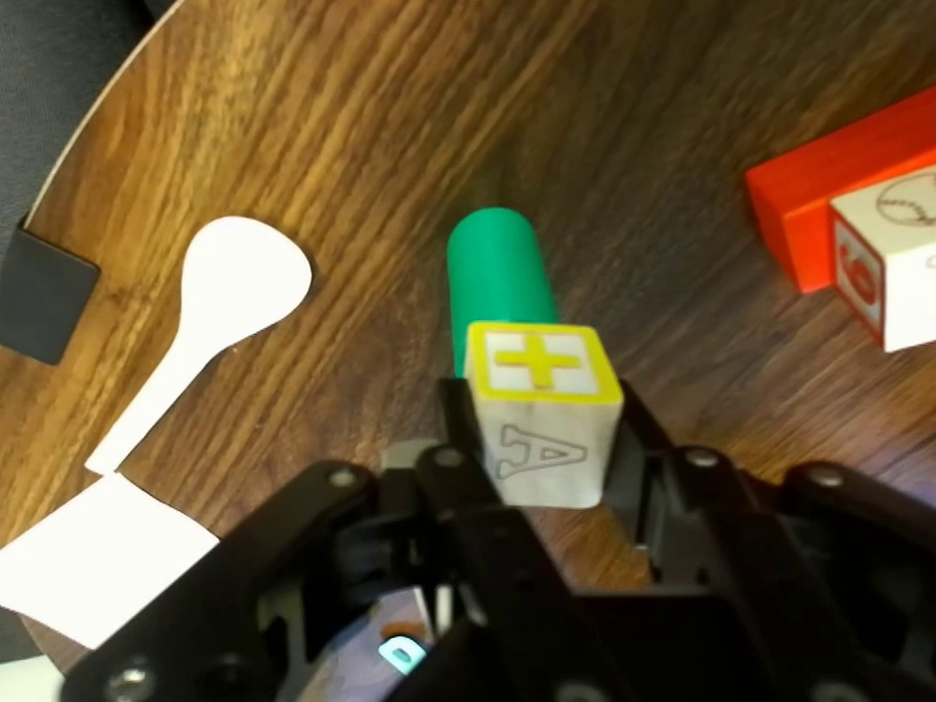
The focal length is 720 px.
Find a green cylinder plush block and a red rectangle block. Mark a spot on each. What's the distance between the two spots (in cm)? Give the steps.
Green cylinder plush block: pixel (498, 269), depth ≈ 19.4 cm
Red rectangle block: pixel (876, 156), depth ≈ 18.6 cm
Offset in the image plane ≈ 10.0 cm
Depth offset = 19.4 - 18.6 = 0.8 cm
Distance = sqrt(offset in the image plane^2 + depth offset^2) = sqrt(10.0^2 + 0.8^2) = 10.0 cm
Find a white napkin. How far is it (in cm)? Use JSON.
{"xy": [93, 558], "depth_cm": 33.3}
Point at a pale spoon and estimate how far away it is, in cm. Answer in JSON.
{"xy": [237, 280], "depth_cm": 22.7}
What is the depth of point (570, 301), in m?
0.241
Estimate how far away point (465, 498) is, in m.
0.114
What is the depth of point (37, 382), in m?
0.268
